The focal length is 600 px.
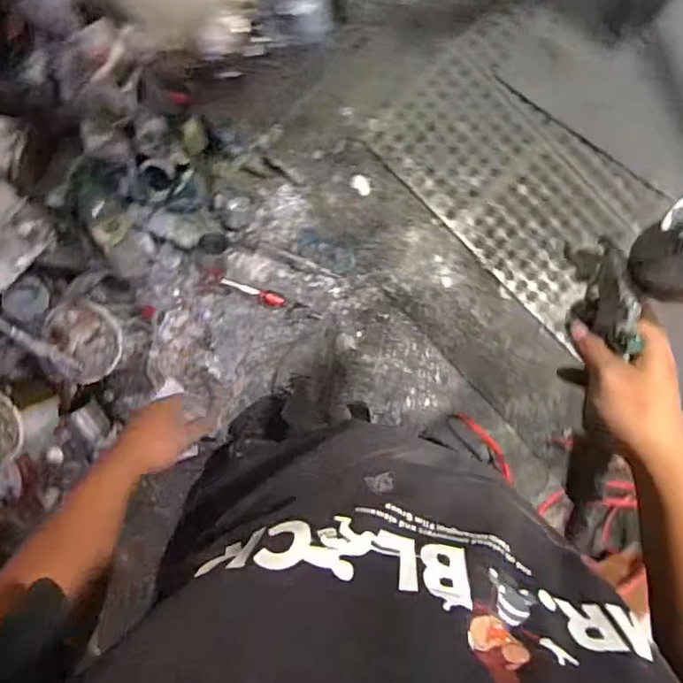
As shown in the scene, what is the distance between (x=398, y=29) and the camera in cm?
130.9

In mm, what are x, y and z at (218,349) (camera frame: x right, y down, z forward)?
(-295, 18, 1429)

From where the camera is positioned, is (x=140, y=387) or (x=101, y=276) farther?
(x=140, y=387)

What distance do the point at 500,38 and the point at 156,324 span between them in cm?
103.3

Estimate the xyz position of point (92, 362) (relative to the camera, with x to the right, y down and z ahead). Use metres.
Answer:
(-0.515, 0.043, 1.236)

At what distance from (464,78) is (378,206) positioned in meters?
0.349

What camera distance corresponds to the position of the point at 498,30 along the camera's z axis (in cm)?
135.3

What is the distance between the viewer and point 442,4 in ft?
4.306

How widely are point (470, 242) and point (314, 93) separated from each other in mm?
486

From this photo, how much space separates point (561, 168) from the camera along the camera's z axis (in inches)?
54.06

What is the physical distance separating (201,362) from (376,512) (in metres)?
1.142

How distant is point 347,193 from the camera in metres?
1.404

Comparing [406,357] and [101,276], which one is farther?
[406,357]

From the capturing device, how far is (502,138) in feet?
4.463

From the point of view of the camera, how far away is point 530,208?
1375mm

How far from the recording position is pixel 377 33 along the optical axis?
1299mm

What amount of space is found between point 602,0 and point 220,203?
928 mm

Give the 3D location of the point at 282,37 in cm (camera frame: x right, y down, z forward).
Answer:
(-5.5, -28.4, 55.9)

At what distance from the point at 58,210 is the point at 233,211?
0.364 meters

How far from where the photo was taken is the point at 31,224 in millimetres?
880
